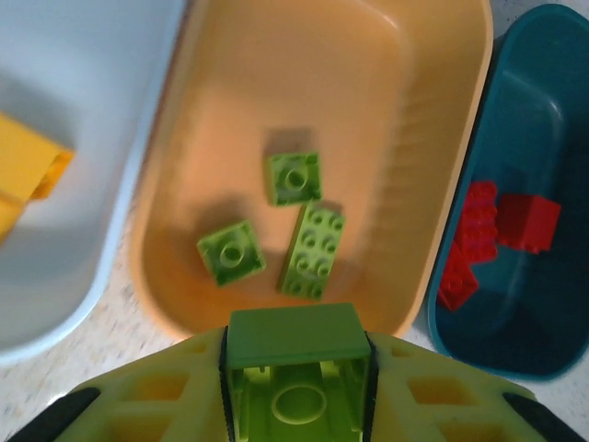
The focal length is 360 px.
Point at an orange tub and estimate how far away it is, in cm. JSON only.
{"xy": [371, 83], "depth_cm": 25.5}
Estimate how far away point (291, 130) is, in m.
0.240
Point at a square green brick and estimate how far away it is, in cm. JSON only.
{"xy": [230, 252], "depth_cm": 21.4}
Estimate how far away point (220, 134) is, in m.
0.224
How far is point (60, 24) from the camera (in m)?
0.191
